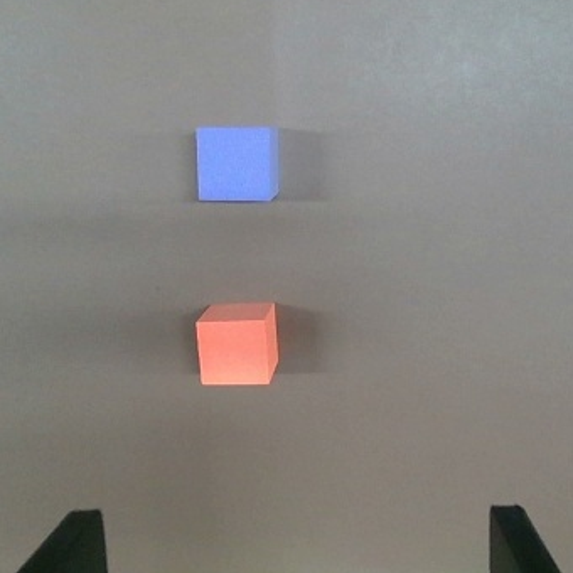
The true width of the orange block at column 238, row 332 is 7.0 cm.
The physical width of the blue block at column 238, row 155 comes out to 6.5 cm.
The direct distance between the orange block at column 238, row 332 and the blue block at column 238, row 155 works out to 15.4 cm.
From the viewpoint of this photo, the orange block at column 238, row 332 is 57.5 cm away.
